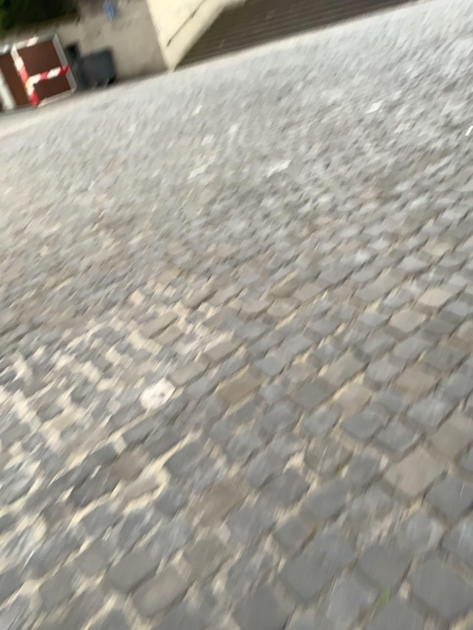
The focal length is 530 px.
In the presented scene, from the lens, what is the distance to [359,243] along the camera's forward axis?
2832 millimetres

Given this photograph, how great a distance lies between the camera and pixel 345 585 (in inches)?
53.8

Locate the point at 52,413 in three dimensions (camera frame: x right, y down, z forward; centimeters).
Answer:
(-84, 45, 239)

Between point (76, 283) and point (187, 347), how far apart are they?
136cm

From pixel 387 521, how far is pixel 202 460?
668mm

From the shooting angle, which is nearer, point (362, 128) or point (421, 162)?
point (421, 162)

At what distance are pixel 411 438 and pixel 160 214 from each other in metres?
3.02

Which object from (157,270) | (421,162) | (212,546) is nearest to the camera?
(212,546)

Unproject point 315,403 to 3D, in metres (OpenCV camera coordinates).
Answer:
(0.29, 0.33, 1.94)

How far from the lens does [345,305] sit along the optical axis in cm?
240

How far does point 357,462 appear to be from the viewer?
1.67 m

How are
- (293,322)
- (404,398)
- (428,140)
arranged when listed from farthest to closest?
(428,140)
(293,322)
(404,398)

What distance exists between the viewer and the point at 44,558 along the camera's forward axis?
1.71 m

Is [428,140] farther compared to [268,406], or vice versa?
[428,140]

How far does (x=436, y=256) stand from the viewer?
2.53m

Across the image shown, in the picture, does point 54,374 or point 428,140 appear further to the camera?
point 428,140

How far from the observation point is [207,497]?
5.65 feet

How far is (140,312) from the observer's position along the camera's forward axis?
2908mm

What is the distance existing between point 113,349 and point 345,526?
1.56 metres

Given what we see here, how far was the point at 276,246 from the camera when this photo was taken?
10.2 ft

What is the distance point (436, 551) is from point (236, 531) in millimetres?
561

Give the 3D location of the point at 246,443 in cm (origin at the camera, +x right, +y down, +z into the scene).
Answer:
(3, 46, 187)

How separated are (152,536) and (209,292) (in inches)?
57.1
